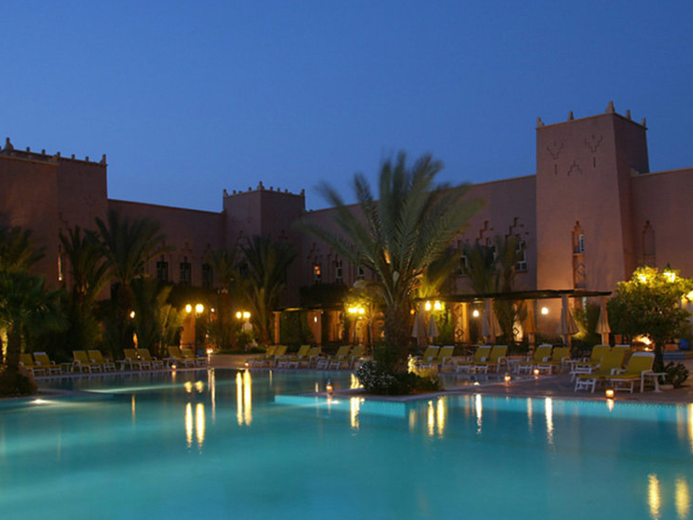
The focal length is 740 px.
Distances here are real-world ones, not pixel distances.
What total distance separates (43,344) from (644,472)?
21641 millimetres

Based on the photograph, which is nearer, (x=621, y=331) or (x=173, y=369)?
(x=621, y=331)

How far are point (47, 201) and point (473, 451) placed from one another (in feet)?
75.9

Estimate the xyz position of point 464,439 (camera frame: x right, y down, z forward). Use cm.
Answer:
(149, 227, 933)

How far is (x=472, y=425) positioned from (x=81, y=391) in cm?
1003

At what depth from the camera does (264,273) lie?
1253 inches

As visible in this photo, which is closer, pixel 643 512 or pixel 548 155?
pixel 643 512

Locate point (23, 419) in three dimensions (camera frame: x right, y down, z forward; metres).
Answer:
(-5.51, 2.71, 12.65)

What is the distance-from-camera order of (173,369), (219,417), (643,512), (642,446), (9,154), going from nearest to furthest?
(643,512) → (642,446) → (219,417) → (173,369) → (9,154)

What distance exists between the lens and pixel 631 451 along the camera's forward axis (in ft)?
27.3

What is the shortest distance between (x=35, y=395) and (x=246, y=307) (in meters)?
16.1

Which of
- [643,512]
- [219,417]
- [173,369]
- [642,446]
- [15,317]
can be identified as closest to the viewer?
[643,512]

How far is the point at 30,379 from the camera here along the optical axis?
16.4 m

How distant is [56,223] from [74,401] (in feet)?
46.0

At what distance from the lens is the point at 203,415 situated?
492 inches

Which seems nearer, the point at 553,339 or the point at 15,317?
the point at 15,317

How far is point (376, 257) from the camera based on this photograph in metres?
13.9

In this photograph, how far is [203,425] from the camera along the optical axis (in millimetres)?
11232

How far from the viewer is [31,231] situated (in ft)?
83.5

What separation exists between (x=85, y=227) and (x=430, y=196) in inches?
812

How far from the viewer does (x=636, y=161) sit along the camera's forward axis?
2729 centimetres

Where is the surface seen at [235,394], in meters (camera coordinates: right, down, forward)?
(-2.41, 2.93, 16.09)

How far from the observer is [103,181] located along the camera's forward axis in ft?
103
